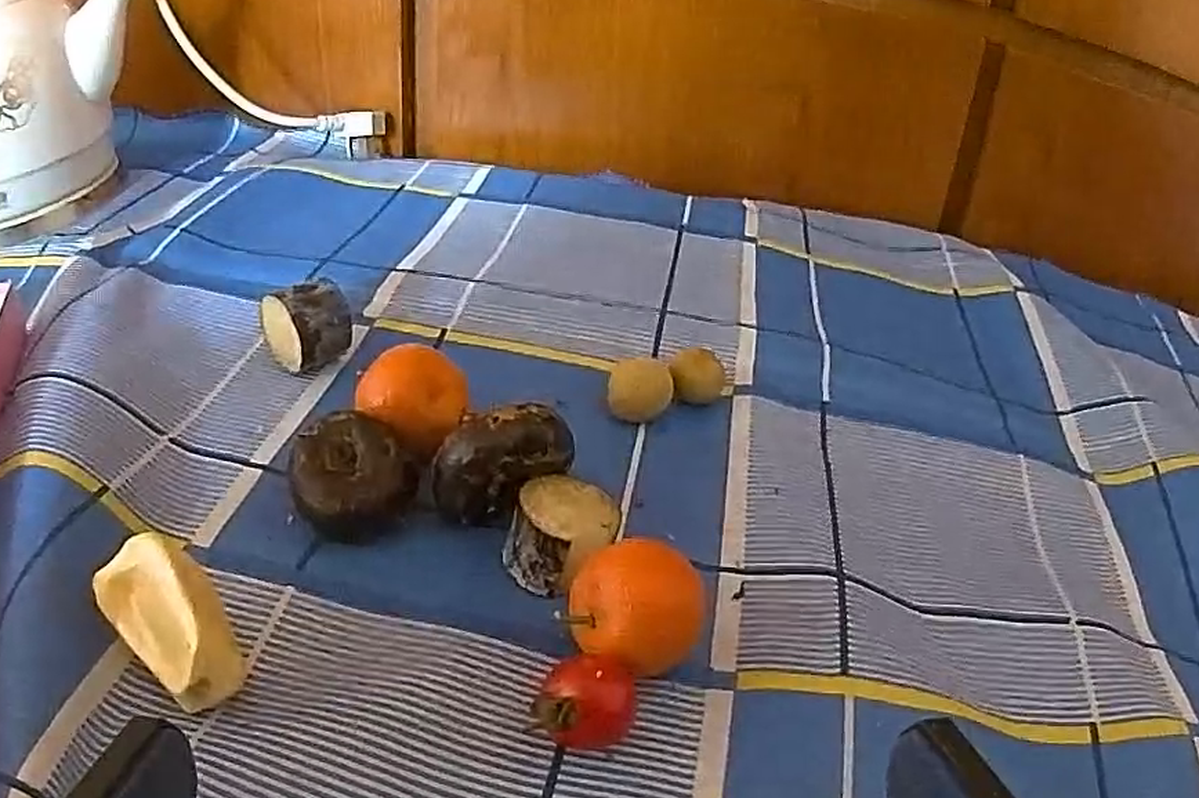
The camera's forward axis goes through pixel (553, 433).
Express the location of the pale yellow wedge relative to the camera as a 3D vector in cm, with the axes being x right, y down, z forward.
(-9.8, 3.9, 20.8)
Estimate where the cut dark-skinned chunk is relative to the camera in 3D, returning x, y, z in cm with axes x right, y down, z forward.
(0.7, 1.9, 25.6)
